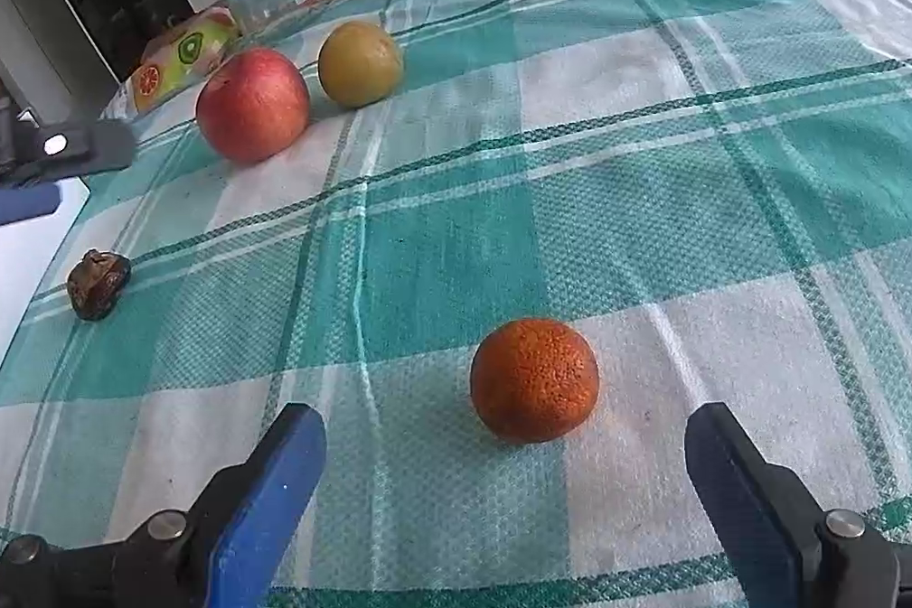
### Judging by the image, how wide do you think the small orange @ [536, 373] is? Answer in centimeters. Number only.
3.1

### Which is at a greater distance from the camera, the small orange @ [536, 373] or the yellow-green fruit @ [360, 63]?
yellow-green fruit

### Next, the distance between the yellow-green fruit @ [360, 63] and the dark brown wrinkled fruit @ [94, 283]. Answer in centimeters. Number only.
19.0

